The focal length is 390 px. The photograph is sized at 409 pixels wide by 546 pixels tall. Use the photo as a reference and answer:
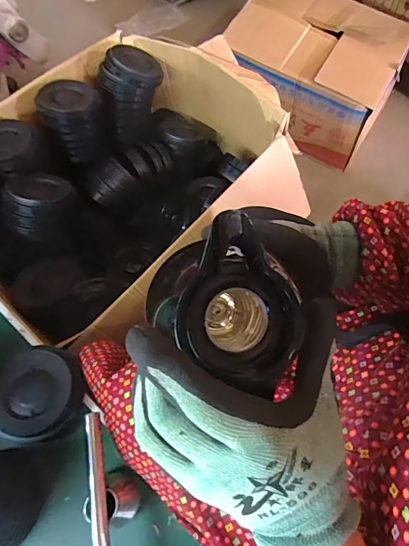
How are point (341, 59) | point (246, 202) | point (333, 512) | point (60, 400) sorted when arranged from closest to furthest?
point (333, 512)
point (60, 400)
point (246, 202)
point (341, 59)

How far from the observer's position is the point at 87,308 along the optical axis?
2.564 feet

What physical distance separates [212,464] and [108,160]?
0.805 m

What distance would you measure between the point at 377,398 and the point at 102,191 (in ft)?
2.297

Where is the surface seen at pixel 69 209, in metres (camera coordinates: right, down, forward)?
(-0.259, -0.132, 0.844)

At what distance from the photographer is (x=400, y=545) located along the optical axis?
0.739ft

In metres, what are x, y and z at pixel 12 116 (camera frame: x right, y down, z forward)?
(-0.383, -0.329, 0.882)

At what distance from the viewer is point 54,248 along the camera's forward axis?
2.767 feet

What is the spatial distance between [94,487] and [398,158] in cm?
175.5

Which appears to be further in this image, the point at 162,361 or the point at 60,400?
the point at 60,400

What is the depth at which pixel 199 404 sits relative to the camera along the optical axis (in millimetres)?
192

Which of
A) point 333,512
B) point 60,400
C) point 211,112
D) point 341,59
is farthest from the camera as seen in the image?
point 341,59

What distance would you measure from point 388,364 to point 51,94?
0.832 meters

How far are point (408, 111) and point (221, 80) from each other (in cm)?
120.9

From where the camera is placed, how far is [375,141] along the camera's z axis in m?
1.699

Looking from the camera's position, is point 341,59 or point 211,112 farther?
point 341,59

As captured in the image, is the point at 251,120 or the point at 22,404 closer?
the point at 22,404

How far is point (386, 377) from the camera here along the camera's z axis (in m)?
0.362

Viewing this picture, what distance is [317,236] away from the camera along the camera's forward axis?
1.216 ft

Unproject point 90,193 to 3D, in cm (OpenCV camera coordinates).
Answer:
(-22.8, -17.3, 87.7)

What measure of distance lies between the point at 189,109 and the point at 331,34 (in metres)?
0.711

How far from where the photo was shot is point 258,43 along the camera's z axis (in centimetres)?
142.1

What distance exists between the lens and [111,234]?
0.918m
